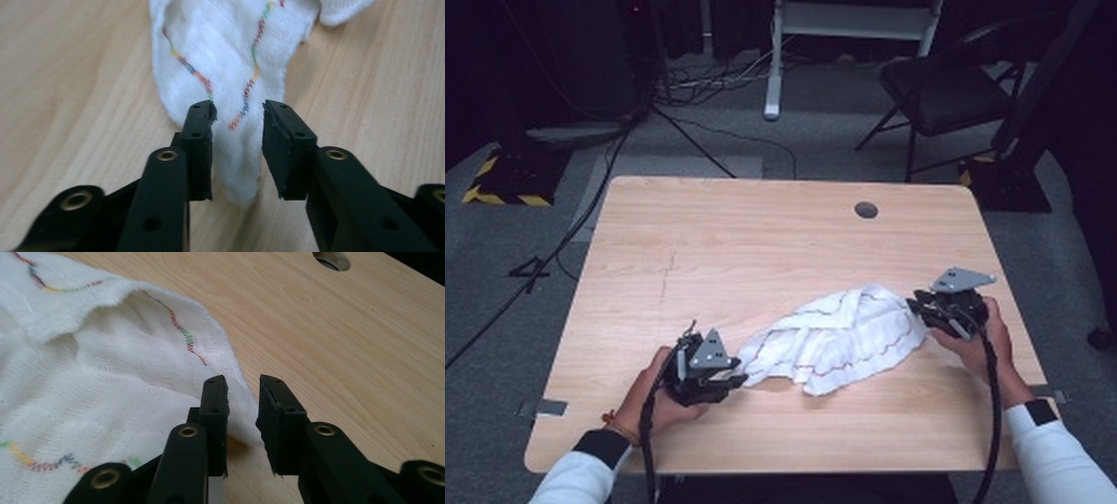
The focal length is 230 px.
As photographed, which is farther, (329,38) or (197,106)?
(329,38)

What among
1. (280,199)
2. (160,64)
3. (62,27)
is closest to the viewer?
(280,199)

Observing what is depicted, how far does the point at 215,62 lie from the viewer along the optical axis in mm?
140

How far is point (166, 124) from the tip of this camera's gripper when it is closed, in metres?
0.046

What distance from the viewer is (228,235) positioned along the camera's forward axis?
0.346 feet

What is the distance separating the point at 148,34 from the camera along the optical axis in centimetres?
16.3

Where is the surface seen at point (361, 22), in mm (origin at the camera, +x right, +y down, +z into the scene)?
(100, -74, 161)

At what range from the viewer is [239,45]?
0.146 meters

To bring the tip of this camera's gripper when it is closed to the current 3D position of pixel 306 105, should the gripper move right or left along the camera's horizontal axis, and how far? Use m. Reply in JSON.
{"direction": "right", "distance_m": 0.039}

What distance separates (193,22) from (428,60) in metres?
0.156

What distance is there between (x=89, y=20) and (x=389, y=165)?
0.722 ft

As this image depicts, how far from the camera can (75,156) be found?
0.125 meters

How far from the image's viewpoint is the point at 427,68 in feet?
0.467

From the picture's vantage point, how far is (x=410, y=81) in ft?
0.455

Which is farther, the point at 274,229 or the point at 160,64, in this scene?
the point at 160,64

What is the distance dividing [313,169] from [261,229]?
0.046 meters

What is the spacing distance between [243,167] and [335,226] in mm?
48

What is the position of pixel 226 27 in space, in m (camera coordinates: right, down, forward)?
(0.003, -0.066, 0.153)

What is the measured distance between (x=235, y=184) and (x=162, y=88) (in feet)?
0.227

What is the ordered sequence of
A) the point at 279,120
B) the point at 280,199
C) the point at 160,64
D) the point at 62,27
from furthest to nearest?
the point at 62,27, the point at 160,64, the point at 280,199, the point at 279,120

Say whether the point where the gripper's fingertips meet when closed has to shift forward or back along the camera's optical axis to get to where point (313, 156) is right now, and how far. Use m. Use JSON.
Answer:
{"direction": "back", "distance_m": 0.035}

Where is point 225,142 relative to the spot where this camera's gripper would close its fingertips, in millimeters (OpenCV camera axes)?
(-9, 2, 0)

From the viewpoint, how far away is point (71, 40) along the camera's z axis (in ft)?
0.536

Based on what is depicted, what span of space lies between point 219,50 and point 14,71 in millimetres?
140

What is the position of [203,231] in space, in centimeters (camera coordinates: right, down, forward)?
(-0.8, 5.0, 10.7)

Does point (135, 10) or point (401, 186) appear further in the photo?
point (135, 10)

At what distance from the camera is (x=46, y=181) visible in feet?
0.392
